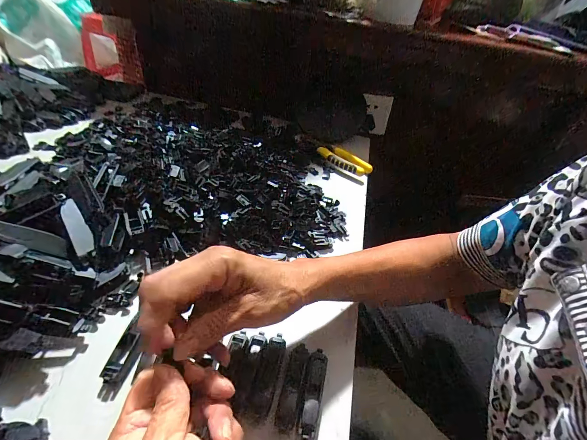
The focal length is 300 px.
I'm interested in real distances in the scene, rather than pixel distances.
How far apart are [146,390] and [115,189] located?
262 millimetres

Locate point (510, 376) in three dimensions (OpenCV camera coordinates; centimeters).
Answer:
(17.3, 12.4, 23.7)

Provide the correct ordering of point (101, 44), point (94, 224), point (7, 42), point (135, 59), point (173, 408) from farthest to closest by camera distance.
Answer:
1. point (101, 44)
2. point (7, 42)
3. point (135, 59)
4. point (94, 224)
5. point (173, 408)

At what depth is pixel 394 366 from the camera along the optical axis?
1.423ft

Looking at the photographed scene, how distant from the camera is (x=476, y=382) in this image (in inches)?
15.61

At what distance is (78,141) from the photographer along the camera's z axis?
512 mm

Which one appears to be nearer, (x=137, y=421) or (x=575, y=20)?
(x=137, y=421)

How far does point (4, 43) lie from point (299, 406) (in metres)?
2.40

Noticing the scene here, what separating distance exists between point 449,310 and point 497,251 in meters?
0.16

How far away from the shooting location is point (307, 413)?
0.26 meters

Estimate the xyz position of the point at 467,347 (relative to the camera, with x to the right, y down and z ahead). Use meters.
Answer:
(0.234, 0.170, 0.402)

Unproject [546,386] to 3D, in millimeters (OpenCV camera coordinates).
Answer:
(185, 121, 217)

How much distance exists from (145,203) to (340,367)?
0.30 m

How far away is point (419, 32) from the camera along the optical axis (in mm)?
558

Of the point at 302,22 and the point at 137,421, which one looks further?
the point at 302,22

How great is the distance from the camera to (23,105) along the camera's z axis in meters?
0.56

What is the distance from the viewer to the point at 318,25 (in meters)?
0.50

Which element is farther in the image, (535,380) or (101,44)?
(101,44)

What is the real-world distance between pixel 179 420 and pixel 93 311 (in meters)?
0.19

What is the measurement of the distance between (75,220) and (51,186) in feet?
0.17

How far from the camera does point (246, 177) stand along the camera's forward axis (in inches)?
16.60

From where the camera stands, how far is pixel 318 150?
0.56 m

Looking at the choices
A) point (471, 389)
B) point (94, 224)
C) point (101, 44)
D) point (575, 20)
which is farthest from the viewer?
point (101, 44)
